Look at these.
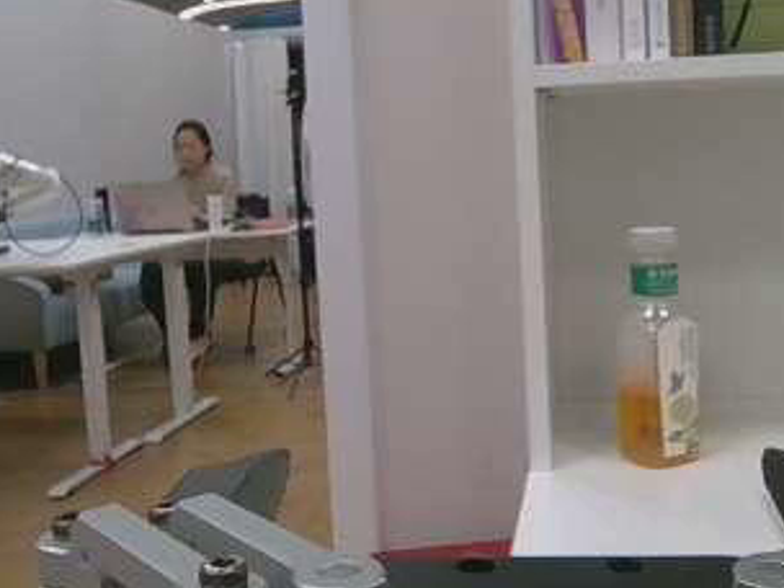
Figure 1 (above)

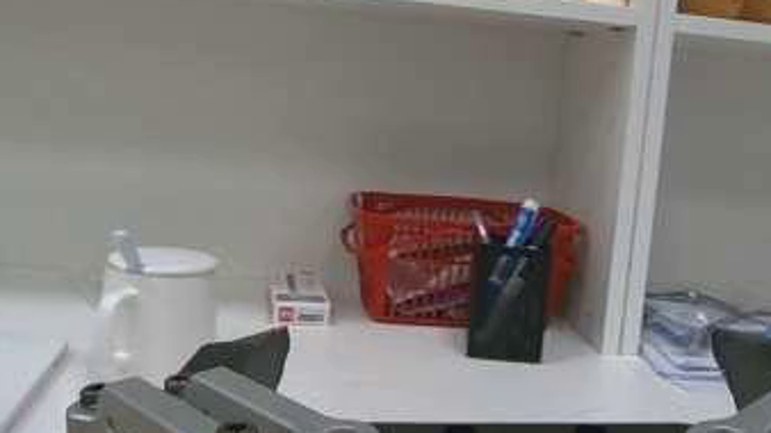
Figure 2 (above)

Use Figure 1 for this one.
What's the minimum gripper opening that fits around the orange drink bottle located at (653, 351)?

2.7 inches

